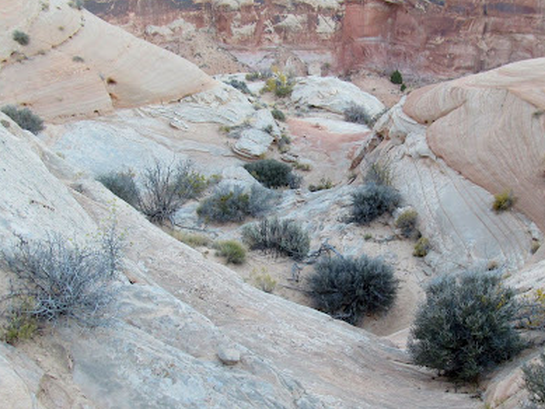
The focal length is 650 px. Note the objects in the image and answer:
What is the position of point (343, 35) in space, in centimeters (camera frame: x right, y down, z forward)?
(407, -948, 3721)

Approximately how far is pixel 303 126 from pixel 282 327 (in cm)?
1703

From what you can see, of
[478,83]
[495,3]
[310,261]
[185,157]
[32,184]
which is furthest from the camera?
[495,3]

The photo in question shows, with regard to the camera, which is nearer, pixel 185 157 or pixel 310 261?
pixel 310 261

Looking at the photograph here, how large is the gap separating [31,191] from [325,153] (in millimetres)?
16339

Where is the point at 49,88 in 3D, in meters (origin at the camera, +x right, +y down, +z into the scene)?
(-6.10, -3.16, 19.05)

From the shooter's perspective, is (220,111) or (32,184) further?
(220,111)

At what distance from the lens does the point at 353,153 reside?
2042 centimetres

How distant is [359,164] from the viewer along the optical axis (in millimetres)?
17325

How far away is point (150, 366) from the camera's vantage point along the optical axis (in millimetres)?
3860

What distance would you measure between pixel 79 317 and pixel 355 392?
2.92 metres

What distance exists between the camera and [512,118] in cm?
1311

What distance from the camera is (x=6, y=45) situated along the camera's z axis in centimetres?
1899

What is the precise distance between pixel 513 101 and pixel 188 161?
861 cm

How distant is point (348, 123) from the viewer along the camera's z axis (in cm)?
2407

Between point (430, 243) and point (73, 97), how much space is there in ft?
37.7

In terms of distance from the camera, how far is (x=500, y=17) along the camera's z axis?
33767 millimetres

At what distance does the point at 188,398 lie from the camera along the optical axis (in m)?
3.76

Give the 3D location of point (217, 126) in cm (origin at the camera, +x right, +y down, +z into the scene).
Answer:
(-169, -243, 2106)

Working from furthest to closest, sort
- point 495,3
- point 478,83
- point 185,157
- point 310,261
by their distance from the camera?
point 495,3 > point 185,157 > point 478,83 > point 310,261

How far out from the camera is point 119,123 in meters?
19.4

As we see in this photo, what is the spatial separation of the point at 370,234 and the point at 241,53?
923 inches

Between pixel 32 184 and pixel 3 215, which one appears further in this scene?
pixel 32 184
